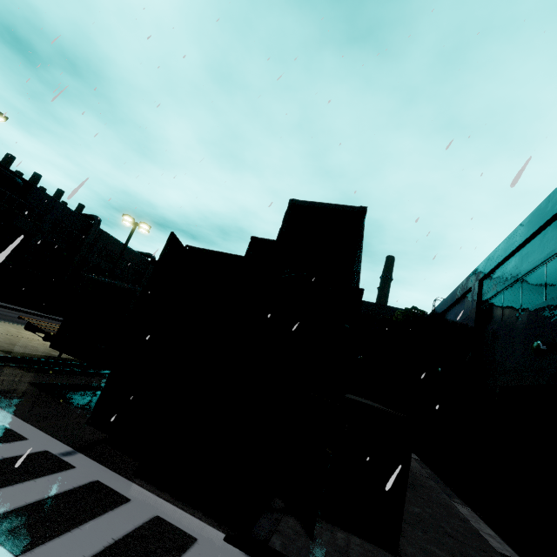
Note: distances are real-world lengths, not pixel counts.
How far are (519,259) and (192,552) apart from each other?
14116 mm

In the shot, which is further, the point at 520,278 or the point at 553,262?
the point at 520,278

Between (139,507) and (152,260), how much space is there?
4.92 metres

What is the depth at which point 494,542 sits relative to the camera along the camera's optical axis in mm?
7992

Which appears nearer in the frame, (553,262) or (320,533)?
(320,533)

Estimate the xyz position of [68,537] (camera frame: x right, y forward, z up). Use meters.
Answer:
(-2.80, 3.71, -3.44)

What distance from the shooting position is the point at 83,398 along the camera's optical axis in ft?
31.3

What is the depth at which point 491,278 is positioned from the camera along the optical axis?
45.0 ft

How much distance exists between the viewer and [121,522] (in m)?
4.28

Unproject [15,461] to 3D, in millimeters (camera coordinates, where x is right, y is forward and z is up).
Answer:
(-4660, 4930, -3243)

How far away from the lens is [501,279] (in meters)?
12.6

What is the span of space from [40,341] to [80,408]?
36.0ft

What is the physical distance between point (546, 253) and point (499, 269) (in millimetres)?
3683

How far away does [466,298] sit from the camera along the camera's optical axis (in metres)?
16.6

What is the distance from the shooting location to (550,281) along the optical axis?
30.5 feet

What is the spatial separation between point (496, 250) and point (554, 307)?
5.50m

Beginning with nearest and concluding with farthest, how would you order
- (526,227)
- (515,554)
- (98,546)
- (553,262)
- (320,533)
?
1. (98,546)
2. (320,533)
3. (515,554)
4. (553,262)
5. (526,227)

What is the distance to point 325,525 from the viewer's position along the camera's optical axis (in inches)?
222

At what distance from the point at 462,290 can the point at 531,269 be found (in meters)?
7.00

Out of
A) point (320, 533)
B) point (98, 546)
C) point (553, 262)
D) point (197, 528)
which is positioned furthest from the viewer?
point (553, 262)

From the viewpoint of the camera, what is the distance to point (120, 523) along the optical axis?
4.26 m

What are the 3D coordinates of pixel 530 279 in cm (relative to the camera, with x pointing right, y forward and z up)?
(950, 1050, -5)

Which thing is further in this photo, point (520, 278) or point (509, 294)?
point (509, 294)
